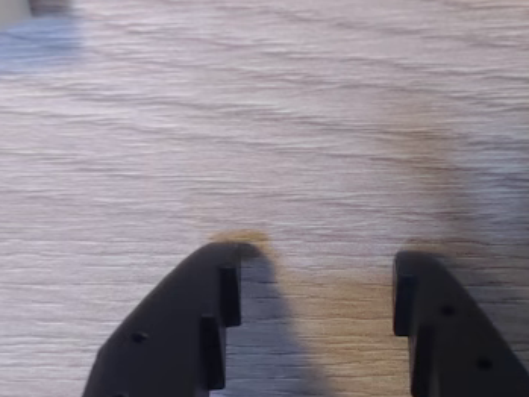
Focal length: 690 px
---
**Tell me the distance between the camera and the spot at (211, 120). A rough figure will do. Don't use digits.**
Twelve centimetres

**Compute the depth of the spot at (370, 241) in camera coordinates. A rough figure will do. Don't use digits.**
Thirteen centimetres

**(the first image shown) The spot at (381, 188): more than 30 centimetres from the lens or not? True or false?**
False

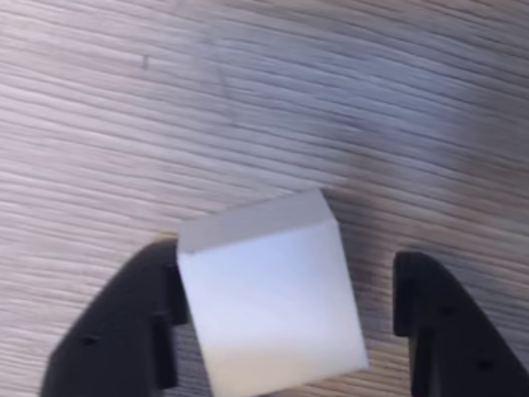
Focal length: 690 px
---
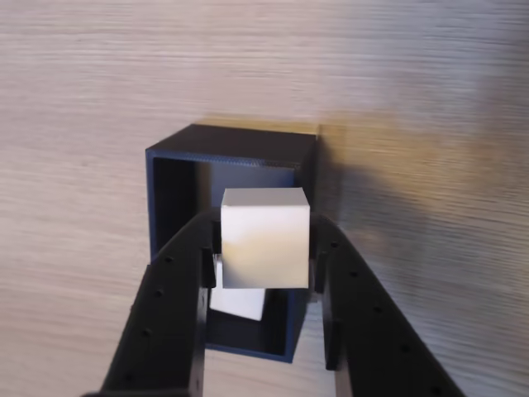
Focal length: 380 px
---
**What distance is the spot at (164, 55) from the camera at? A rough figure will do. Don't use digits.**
Sixteen centimetres

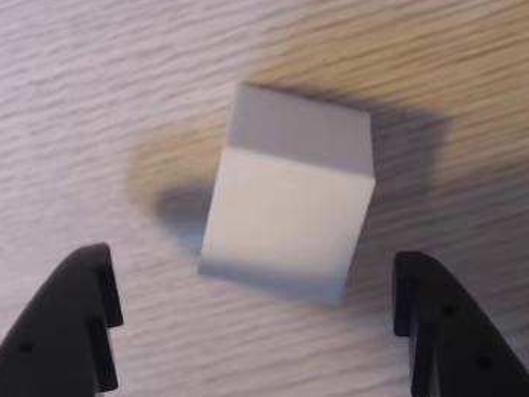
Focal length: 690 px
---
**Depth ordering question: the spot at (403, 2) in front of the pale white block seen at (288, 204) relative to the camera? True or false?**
False

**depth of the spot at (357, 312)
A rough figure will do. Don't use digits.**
Fifteen centimetres

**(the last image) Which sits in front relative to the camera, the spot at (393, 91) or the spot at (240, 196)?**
The spot at (240, 196)

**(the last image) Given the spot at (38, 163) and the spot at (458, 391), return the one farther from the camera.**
The spot at (38, 163)

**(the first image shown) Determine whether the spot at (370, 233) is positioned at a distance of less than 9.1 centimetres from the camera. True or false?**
False

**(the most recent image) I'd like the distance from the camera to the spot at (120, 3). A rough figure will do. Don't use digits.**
Fourteen centimetres

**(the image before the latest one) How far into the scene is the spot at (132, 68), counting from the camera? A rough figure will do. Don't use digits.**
Sixteen centimetres

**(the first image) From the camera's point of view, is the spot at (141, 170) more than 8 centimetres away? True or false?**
True

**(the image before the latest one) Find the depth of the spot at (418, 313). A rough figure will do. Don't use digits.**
Fifteen centimetres

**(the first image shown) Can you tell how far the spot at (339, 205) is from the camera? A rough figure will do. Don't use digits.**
Thirteen centimetres

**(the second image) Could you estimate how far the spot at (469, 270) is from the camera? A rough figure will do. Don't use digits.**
Thirteen centimetres

